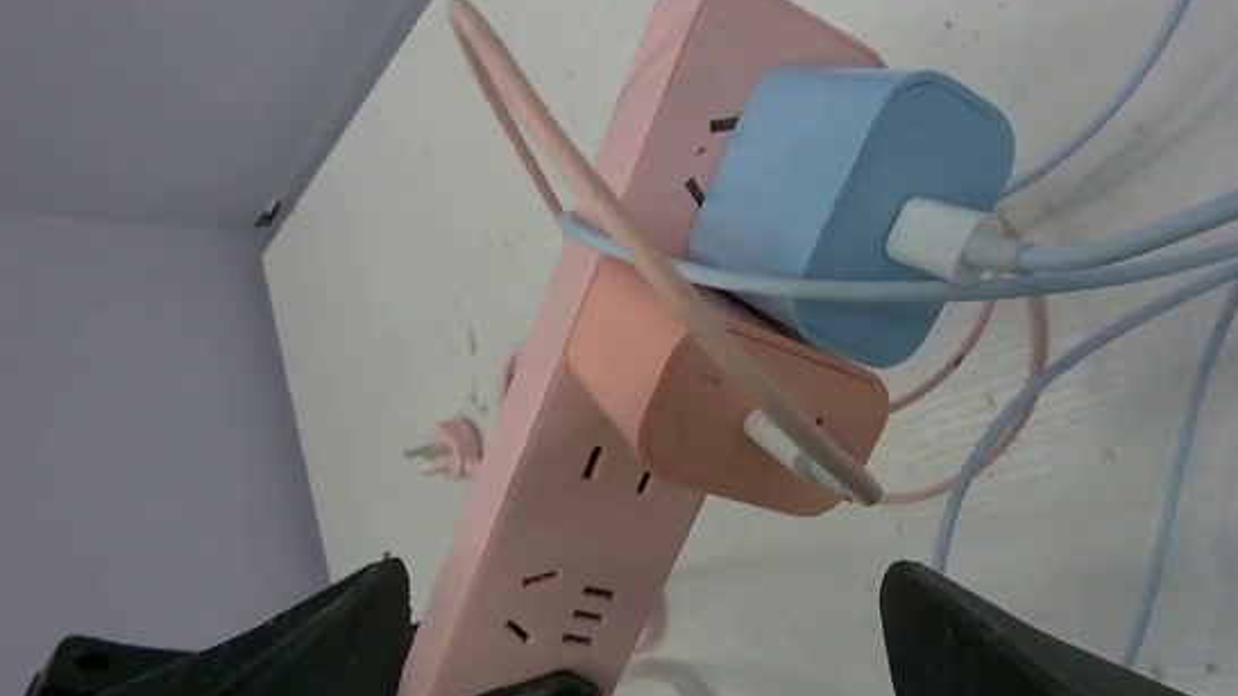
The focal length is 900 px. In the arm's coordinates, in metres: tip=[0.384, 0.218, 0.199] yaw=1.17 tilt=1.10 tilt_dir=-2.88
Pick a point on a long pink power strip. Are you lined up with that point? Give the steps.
Long pink power strip: pixel (567, 542)
Where the gripper would land if lowered vertically: (1122, 500)
Gap right in the image ≈ -0.038 m
Gap up in the image ≈ 0.001 m
Image right, in the arm's axes = (cos(yaw), sin(yaw)) = (cos(1.17), sin(1.17)) = (0.390, 0.921)
Image up, in the arm's axes = (-sin(yaw), cos(yaw)) = (-0.921, 0.390)
Move = gap right * image right + gap up * image up = -0.038 * (0.390, 0.921) + 0.001 * (-0.921, 0.390) = (-0.016, -0.035) m
Target = tip + move = (0.384, 0.218) + (-0.016, -0.035) = (0.368, 0.183) m
Length of the move = sqrt((-0.016)^2 + (-0.035)^2) = 0.038 m
Lined up (within 0.02 m)? 0.038 >= 0.02, so no
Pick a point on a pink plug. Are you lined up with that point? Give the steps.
Pink plug: pixel (456, 447)
Where the gripper would land if lowered vertically: (1122, 500)
Gap right in the image ≈ -0.371 m
Gap up in the image ≈ -0.001 m
Image right, in the arm's axes = (cos(yaw), sin(yaw)) = (cos(1.17), sin(1.17)) = (0.390, 0.921)
Image up, in the arm's axes = (-sin(yaw), cos(yaw)) = (-0.921, 0.390)
Move = gap right * image right + gap up * image up = -0.371 * (0.390, 0.921) + (-0.001) * (-0.921, 0.390) = (-0.144, -0.342) m
Target = tip + move = (0.384, 0.218) + (-0.144, -0.342) = (0.240, -0.124) m
Length of the move = sqrt((-0.144)^2 + (-0.342)^2) = 0.371 m
Lined up (within 0.02 m)? 0.371 >= 0.02, so no
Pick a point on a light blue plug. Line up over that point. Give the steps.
Light blue plug: pixel (833, 148)
Where the gripper would land if lowered vertically: (1122, 500)
Gap right in the image ≈ 0.027 m (measured in the arm's xy plane; from this camera angle, the point appears left of the landing spot)
Gap up in the image ≈ 0.068 m
Image right, in the arm's axes = (cos(yaw), sin(yaw)) = (cos(1.17), sin(1.17)) = (0.390, 0.921)
Image up, in the arm's axes = (-sin(yaw), cos(yaw)) = (-0.921, 0.390)
Move = gap right * image right + gap up * image up = 0.027 * (0.390, 0.921) + 0.068 * (-0.921, 0.390) = (-0.052, 0.051) m
Target = tip + move = (0.384, 0.218) + (-0.052, 0.051) = (0.332, 0.269) m
Length of the move = sqrt((-0.052)^2 + 0.051^2) = 0.073 m
Already lined up (within 0.02 m)? 0.073 >= 0.02, so no
